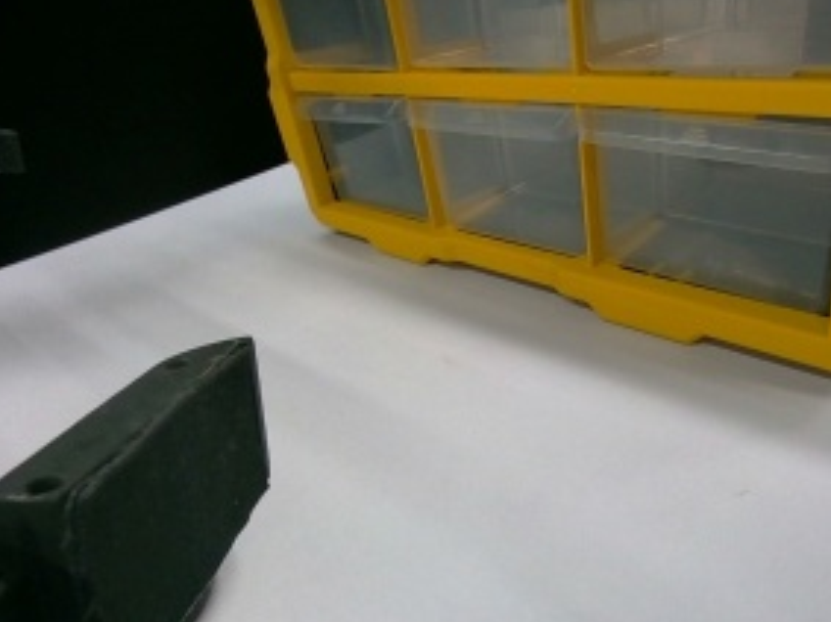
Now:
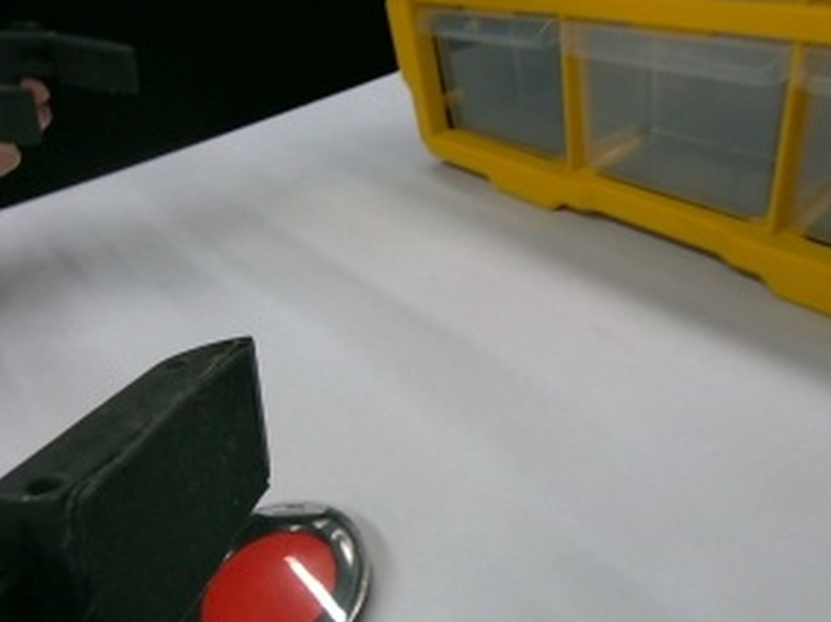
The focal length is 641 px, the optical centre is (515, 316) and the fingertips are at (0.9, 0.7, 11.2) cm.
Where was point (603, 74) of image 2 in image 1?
[452, 143]
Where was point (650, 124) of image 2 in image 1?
[508, 185]
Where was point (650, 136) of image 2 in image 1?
[508, 195]
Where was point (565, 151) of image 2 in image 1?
[427, 211]
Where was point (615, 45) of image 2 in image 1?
[452, 117]
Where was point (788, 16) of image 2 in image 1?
[566, 84]
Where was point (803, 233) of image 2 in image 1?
[618, 263]
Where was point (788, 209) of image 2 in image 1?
[600, 243]
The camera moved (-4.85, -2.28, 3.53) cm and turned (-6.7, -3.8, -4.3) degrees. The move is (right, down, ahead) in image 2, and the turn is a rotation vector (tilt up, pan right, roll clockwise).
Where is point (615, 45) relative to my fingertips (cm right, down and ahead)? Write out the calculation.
Match in image 1: (452, 117)
Lens distortion: small
Without the rotation = (452, 117) rotated by (6.7, 3.8, 4.3) degrees = (511, 29)
Shift in x = 511 − 615 = -104 px
Pixels from centre = 511 − 515 = -4 px
Depth = (focal length × move right − pixels from centre × move ahead) ÷ shift = (641 × (-4.85) − (-4) × 3.53) ÷ (-104) = (-3108.85 − (-14.12)) ÷ (-104) = -3094.73 ÷ (-104) = 29.8 cm
Right of the camera = (x − centre x) × depth ÷ focal length = (615 − 515) × 29.8 ÷ 641 = 4.6 cm
Down from the camera = (y − centre y) × depth ÷ focal length = (45 − 316) × 29.8 ÷ 641 = -12.6 cm
From the fingertips = (right, down, depth) − fingertips = (4.6, -12.6, 29.8) − (0.9, 0.7, 11.2) = (3.7, -13.3, 18.6) cm
Between the fingers? no
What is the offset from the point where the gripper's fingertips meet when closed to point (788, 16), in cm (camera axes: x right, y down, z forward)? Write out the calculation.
Match in image 1: (566, 84)
Lens distortion: small
Without the rotation = (566, 84) rotated by (6.7, 3.8, 4.3) degrees = (634, -1)
Shift in x = 634 − 788 = -154 px
Pixels from centre = 634 − 515 = 119 px
Depth = (focal length × move right − pixels from centre × move ahead) ÷ shift = (641 × (-4.85) − 119 × 3.53) ÷ (-154) = (-3108.85 − 420.07) ÷ (-154) = -3528.92 ÷ (-154) = 22.9 cm
Right of the camera = (x − centre x) × depth ÷ focal length = (788 − 515) × 22.9 ÷ 641 = 9.8 cm
Down from the camera = (y − centre y) × depth ÷ focal length = (16 − 316) × 22.9 ÷ 641 = -10.7 cm
From the fingertips = (right, down, depth) − fingertips = (9.8, -10.7, 22.9) − (0.9, 0.7, 11.2) = (8.9, -11.4, 11.7) cm
Between the fingers? no
